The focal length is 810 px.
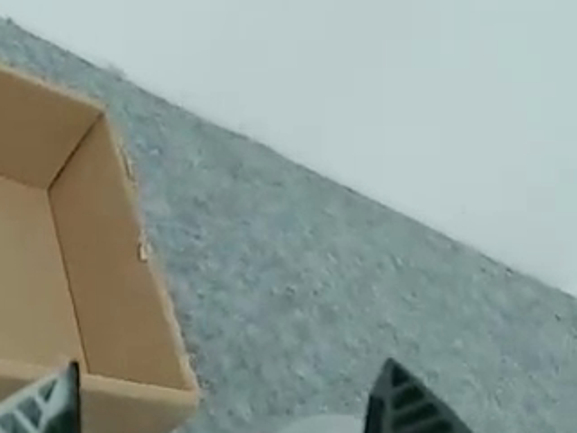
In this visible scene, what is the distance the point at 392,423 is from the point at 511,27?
58.9 centimetres

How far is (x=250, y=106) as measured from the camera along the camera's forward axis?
25.71 inches

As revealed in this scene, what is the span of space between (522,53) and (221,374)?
376mm

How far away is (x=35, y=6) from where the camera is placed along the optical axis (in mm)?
552

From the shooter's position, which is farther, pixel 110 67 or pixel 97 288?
pixel 110 67

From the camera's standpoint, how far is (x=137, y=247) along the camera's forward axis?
0.39 m

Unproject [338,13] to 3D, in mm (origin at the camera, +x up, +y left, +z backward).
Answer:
(147, -35, -613)

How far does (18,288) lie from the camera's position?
0.40 meters

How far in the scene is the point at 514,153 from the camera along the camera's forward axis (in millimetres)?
747

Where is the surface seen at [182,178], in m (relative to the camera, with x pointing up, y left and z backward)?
(0.026, 0.072, -0.552)

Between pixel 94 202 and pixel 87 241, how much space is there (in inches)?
0.86

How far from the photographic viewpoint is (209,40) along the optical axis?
0.61 metres

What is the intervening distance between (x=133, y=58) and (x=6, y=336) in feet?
0.94

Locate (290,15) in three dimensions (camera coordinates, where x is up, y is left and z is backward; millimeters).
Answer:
(145, 0, -606)

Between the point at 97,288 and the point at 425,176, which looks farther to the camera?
the point at 425,176

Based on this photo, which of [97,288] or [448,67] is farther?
[448,67]

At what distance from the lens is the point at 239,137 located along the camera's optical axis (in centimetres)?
65.3

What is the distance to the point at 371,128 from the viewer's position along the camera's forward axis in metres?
0.70

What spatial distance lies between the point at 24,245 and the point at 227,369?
13.4 cm

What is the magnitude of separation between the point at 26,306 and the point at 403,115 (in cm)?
39.8

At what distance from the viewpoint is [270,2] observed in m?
0.59
